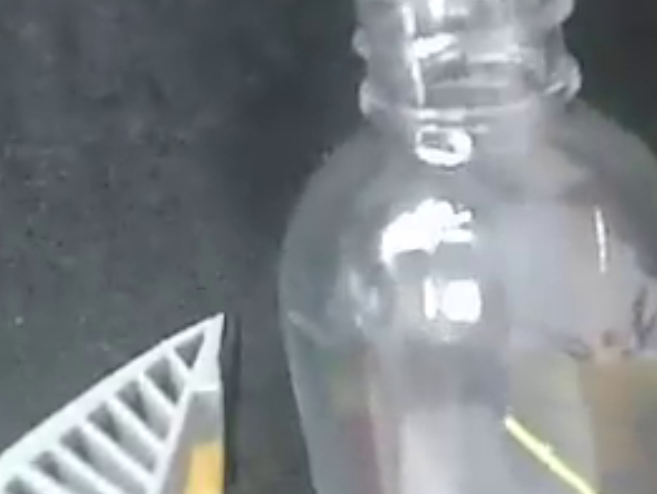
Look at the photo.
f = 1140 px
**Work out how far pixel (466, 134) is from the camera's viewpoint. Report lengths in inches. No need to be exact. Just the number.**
4

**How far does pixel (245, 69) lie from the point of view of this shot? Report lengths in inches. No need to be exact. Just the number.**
5

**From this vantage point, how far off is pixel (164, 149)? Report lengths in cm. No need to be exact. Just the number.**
13

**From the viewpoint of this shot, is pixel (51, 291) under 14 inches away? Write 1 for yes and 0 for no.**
1

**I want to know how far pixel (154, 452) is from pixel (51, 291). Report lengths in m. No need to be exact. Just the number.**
0.04

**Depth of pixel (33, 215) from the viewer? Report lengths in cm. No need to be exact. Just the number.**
14

